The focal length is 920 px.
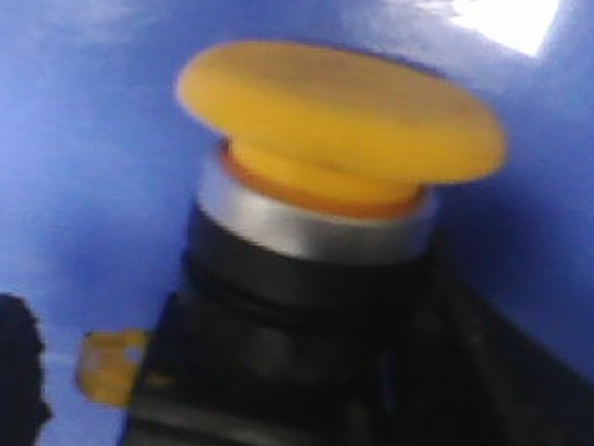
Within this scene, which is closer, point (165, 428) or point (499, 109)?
point (165, 428)

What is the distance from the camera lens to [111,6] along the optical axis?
12.4 centimetres

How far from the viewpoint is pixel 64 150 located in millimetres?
130

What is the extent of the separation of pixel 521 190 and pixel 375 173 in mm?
35

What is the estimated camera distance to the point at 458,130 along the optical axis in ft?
0.353

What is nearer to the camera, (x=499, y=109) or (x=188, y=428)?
(x=188, y=428)

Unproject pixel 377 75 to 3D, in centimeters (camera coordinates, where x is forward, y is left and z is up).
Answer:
(11.6, -1.0, 1.9)

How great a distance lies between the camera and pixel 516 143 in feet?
0.424

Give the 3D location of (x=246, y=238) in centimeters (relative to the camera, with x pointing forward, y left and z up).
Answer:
(10.5, 0.6, -0.2)

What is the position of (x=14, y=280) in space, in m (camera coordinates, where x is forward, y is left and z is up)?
(0.136, 0.042, -0.009)

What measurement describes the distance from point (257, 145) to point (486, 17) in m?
0.040

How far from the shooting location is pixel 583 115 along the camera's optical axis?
0.420ft

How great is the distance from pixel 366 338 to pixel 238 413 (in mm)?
17

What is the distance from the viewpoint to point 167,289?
13.7 centimetres

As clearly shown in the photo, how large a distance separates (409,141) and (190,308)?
0.108 ft

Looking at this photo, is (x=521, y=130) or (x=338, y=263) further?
(x=521, y=130)

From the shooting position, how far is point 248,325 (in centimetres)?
10.8

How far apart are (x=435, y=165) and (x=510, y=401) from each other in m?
0.027

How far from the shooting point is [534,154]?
0.130m

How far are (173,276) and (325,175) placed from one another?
3.9cm

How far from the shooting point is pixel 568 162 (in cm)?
13.0
